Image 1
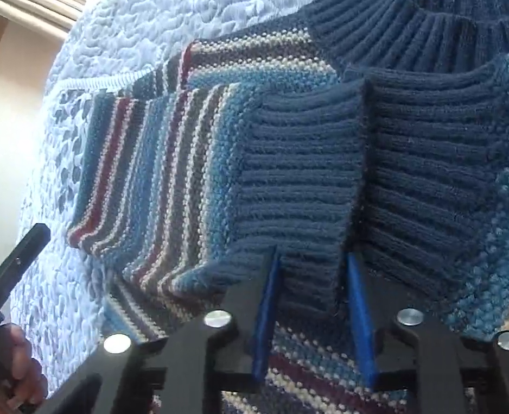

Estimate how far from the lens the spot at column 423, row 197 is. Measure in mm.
109 millimetres
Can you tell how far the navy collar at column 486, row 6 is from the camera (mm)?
96 millimetres
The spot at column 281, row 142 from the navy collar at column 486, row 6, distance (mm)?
113 millimetres
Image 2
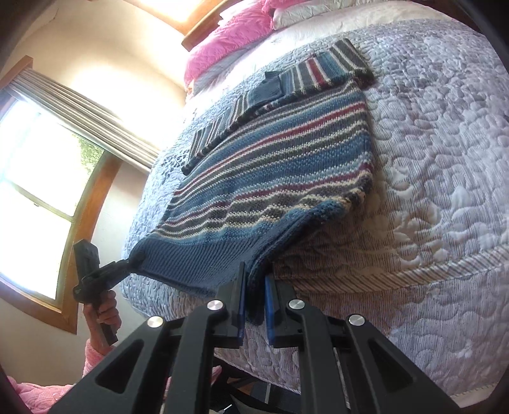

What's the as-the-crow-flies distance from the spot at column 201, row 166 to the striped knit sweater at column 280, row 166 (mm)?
264 millimetres
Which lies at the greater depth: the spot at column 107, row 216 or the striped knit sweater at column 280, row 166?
the spot at column 107, row 216
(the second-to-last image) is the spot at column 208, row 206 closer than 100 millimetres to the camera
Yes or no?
no
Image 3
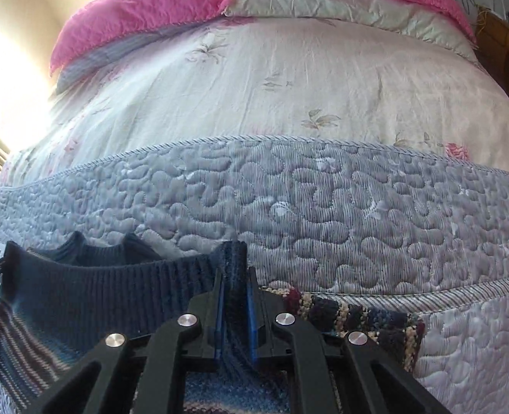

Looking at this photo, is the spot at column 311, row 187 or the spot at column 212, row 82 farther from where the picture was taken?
the spot at column 212, row 82
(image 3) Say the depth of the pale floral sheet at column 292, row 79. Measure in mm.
308 millimetres
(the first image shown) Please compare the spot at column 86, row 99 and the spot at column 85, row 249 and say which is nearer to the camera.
the spot at column 85, row 249
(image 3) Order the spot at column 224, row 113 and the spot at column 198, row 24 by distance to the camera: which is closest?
the spot at column 224, row 113
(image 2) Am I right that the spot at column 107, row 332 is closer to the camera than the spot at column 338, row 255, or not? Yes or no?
no
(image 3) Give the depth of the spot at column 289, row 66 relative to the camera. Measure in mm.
324 millimetres
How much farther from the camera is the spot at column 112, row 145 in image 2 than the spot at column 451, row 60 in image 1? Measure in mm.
1044 millimetres
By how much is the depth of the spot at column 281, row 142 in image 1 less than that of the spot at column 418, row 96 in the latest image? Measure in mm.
119 millimetres
